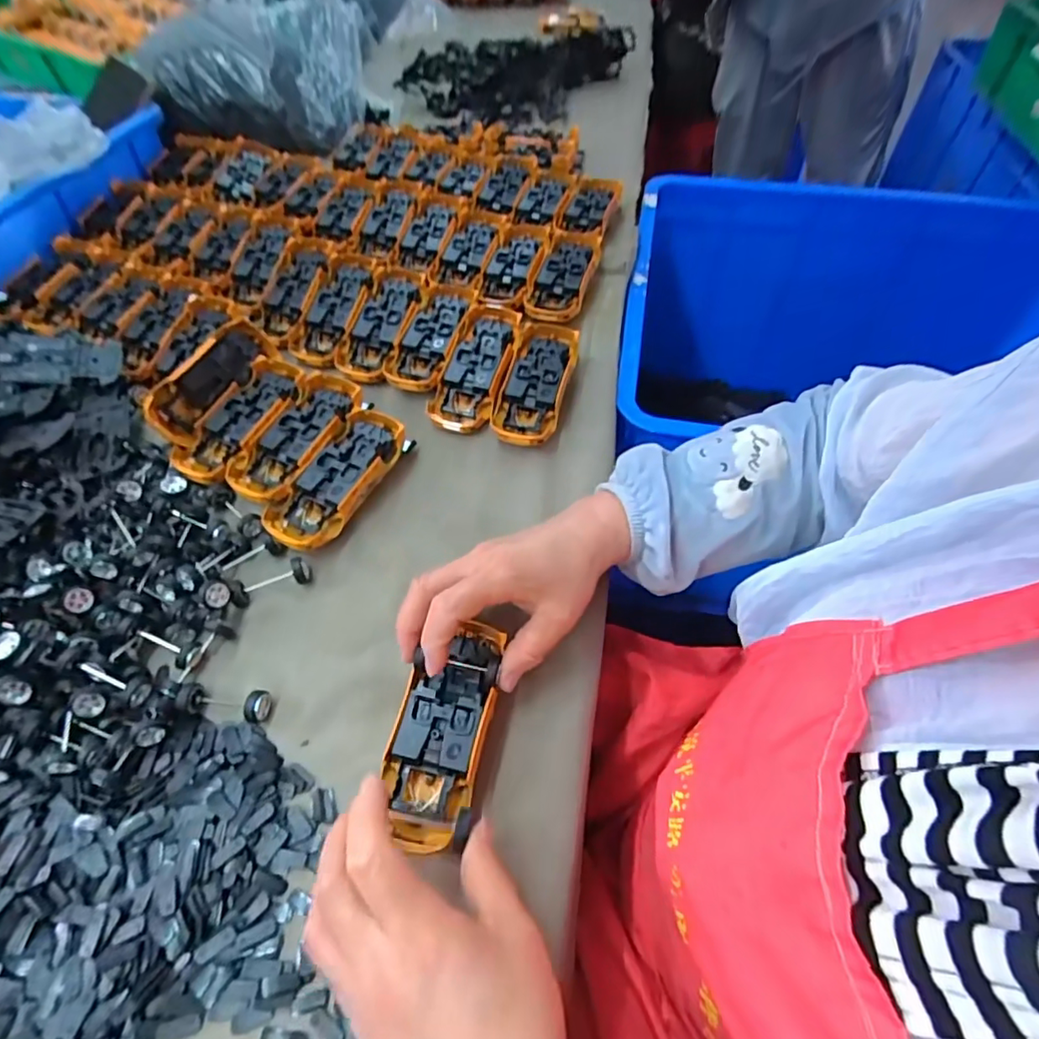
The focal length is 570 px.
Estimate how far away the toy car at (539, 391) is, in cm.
51.9
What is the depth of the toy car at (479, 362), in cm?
52.3
